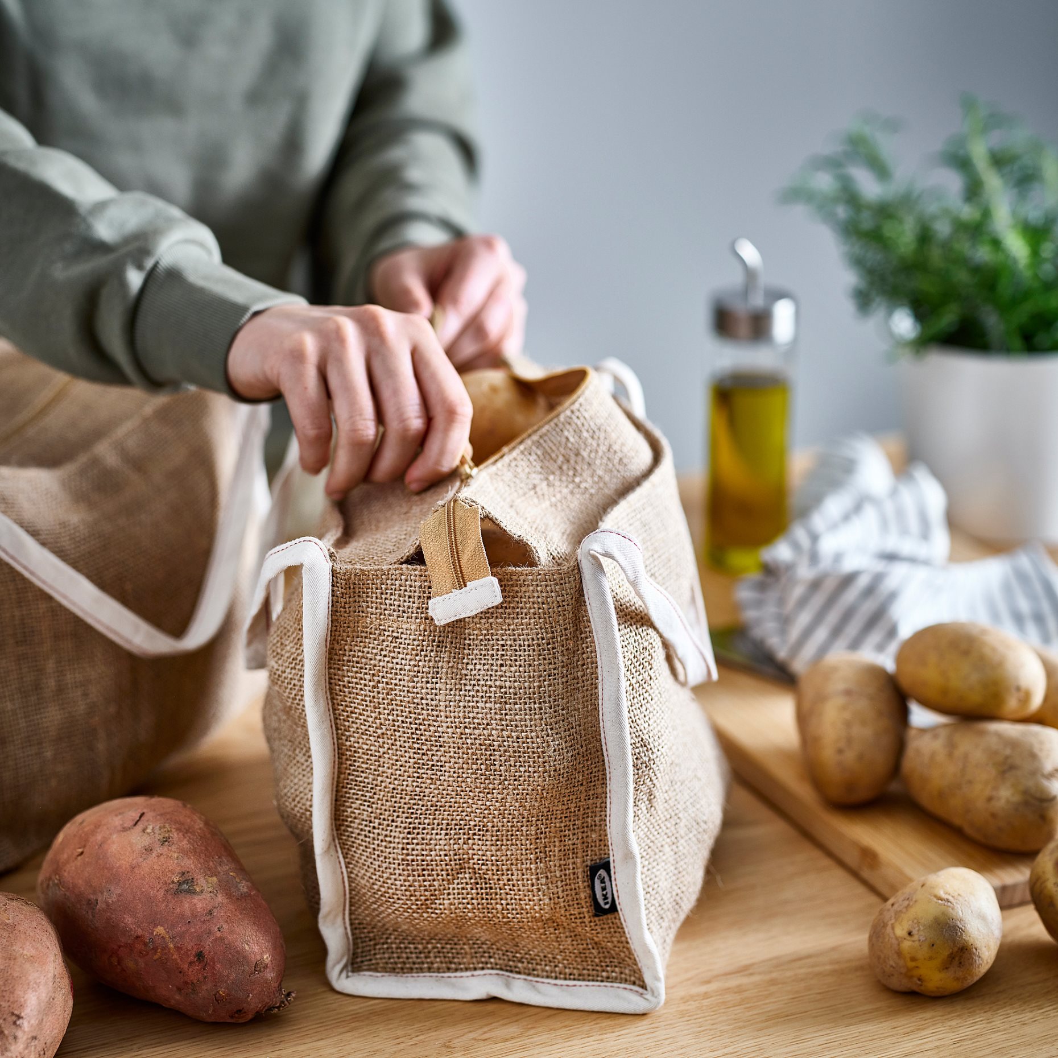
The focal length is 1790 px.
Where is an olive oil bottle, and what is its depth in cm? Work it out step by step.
Position in the image: (747, 420)
Edges: (740, 573), (750, 242)
Apparent span = sqrt((750 - 740)^2 + (573 - 242)^2) = 331 px
Physical span ≈ 27.6 cm
Distance from the camera = focal length * physical span / apparent span = 1790 * 27.6 / 331 = 149.3 cm
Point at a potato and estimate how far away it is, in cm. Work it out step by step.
Position in the image: (164, 909)
Edges: (62, 829), (285, 1004)
Apparent span = sqrt((285 - 62)^2 + (1004 - 829)^2) = 283 px
Physical span ≈ 14.3 cm
Distance from the camera = focal length * physical span / apparent span = 1790 * 14.3 / 283 = 90.4 cm
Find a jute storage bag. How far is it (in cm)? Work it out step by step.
Position in the image: (498, 718)
Edges: (477, 997), (530, 384)
Apparent span = sqrt((530 - 477)^2 + (997 - 384)^2) = 615 px
Physical span ≈ 31.6 cm
Distance from the camera = focal length * physical span / apparent span = 1790 * 31.6 / 615 = 92.0 cm
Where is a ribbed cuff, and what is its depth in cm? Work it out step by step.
Position in the image: (195, 317)
Edges: (151, 377), (231, 268)
Apparent span = sqrt((231 - 151)^2 + (377 - 268)^2) = 135 px
Physical span ≈ 7.9 cm
Distance from the camera = focal length * physical span / apparent span = 1790 * 7.9 / 135 = 104.7 cm
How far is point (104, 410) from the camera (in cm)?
117.2
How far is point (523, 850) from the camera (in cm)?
91.6
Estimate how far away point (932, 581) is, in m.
1.350
